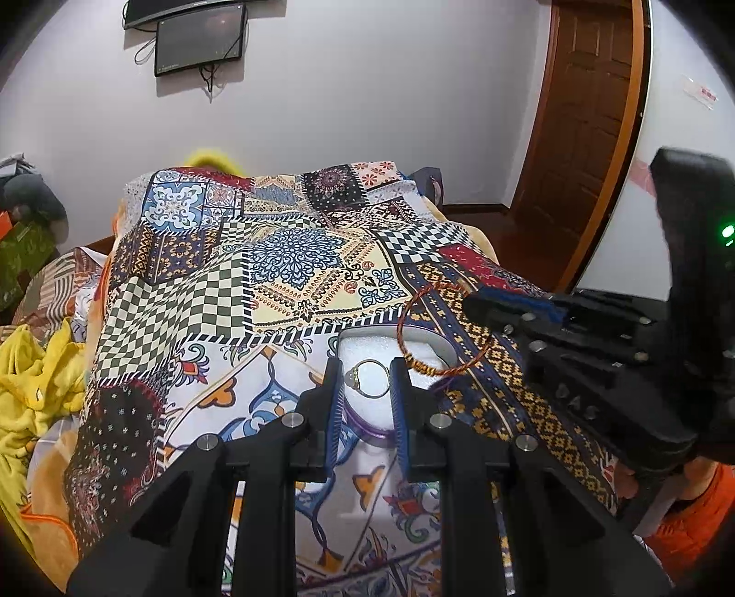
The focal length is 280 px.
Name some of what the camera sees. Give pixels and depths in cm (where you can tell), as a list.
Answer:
- wooden door (588,129)
- gold ring (370,378)
- bracelet (416,358)
- patchwork bedspread (294,257): 32.9 cm
- white foam-lined jewelry box (363,346): 23.8 cm

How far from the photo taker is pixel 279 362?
0.237m

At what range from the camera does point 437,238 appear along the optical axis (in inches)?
17.89

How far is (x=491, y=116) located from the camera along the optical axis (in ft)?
4.814

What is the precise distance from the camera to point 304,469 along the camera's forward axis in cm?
6.5

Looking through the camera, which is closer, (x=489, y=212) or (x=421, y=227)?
(x=421, y=227)

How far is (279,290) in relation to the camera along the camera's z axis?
0.295 m

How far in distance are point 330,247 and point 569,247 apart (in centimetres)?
180.4

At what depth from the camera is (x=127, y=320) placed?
11.16 inches

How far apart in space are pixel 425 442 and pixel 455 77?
179.9 cm

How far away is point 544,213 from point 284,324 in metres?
2.019

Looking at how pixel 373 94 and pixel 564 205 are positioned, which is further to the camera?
pixel 564 205

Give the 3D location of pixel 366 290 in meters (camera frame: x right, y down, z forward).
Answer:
(-0.003, -0.007, 0.316)

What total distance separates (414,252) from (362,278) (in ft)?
0.325

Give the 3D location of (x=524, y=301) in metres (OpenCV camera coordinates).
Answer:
(0.087, 0.003, 0.141)

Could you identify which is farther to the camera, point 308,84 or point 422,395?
point 308,84

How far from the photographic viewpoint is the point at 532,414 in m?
0.198

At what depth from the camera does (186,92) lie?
0.804 metres
